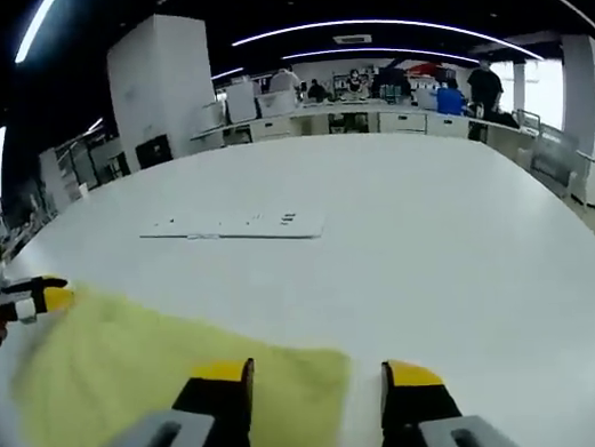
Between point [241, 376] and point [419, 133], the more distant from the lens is point [419, 133].
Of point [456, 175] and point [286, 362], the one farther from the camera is point [456, 175].
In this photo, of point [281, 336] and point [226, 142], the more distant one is point [226, 142].
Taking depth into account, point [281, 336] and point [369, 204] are 7.8 in apart.
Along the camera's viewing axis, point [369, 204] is 11.3 in out.
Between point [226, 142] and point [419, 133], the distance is 84.9 in.
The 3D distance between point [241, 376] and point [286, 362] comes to 2.0 in.
